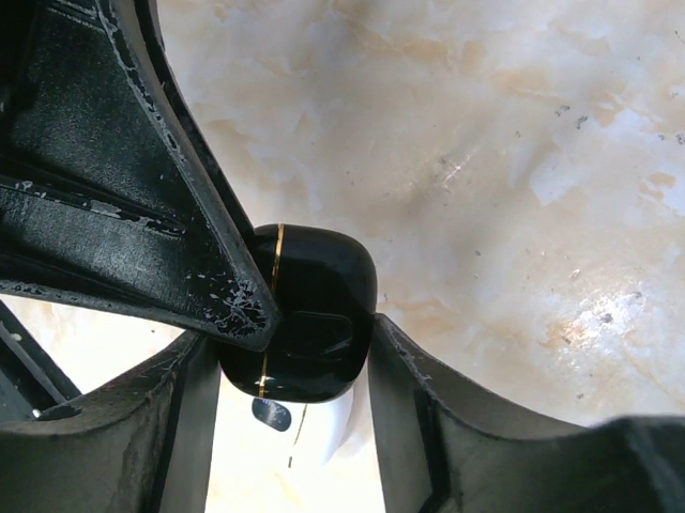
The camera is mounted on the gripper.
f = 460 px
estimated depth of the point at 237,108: 0.194 metres
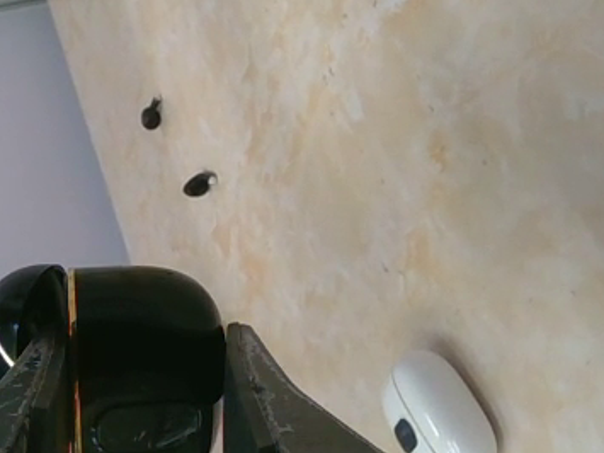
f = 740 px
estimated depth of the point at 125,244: 0.814 metres
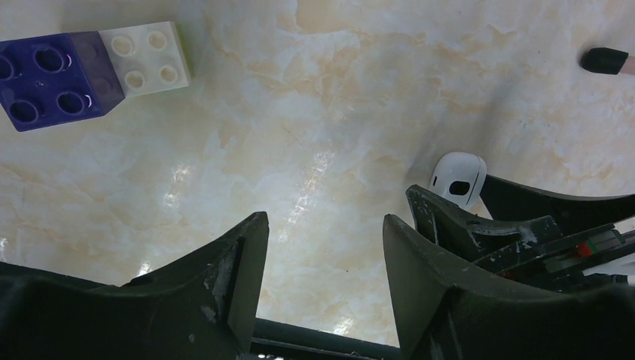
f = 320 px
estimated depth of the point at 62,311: 0.038 metres
